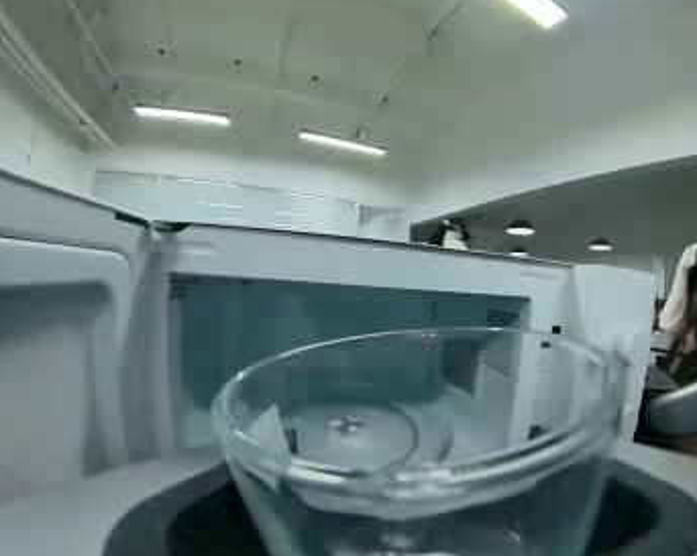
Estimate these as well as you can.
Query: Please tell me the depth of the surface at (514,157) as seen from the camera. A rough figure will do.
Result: 11 feet.
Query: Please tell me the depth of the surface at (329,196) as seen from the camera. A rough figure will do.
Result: 18 feet.
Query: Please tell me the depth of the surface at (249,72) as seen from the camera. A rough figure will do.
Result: 13 feet.
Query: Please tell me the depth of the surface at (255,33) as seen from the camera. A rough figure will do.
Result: 11 feet.
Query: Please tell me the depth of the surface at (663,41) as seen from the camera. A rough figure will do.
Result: 5 feet.
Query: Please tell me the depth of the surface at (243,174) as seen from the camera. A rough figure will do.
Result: 16 feet.
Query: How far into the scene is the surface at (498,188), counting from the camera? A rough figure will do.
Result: 12 feet.
